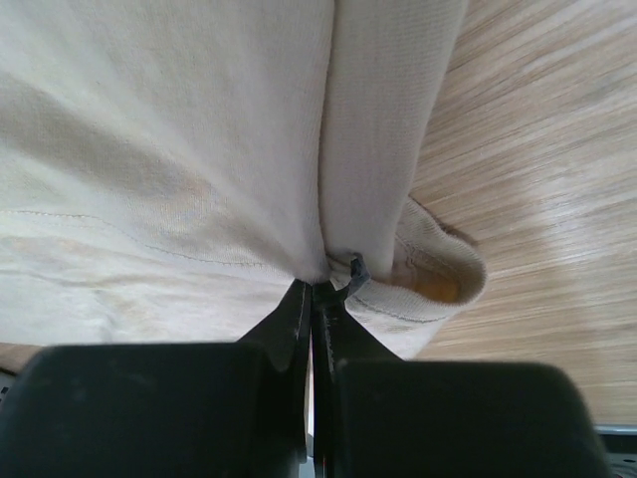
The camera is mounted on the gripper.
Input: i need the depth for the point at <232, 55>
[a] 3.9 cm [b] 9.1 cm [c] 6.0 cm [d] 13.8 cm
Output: b
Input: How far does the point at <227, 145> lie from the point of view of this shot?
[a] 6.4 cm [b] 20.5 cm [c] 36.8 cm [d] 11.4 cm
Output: d
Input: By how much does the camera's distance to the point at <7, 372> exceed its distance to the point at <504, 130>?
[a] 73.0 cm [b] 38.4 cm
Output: b
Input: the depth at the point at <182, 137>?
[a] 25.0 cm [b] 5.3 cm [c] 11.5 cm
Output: c
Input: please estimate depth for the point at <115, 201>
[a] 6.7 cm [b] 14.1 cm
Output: b
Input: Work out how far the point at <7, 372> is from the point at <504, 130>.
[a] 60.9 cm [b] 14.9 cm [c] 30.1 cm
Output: a
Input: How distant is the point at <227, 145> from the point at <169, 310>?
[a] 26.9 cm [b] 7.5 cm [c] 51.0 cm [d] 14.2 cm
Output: d
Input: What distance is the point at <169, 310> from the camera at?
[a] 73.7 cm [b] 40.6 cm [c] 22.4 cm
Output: c
